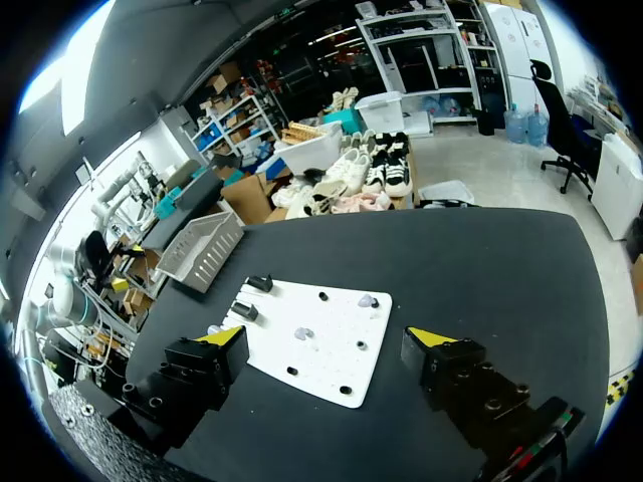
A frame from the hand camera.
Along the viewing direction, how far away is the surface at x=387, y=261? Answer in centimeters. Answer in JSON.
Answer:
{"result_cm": 32.6}
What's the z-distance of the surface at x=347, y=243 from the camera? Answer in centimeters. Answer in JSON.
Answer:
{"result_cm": 38.9}
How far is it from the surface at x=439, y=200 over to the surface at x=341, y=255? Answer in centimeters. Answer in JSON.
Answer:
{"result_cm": 113.6}
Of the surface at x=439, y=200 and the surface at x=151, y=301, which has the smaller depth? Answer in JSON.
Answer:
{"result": "surface at x=439, y=200"}
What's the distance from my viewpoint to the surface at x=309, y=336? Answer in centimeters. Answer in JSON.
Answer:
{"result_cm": 28.1}
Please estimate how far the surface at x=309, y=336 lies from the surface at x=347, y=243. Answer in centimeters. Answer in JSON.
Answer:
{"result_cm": 18.4}
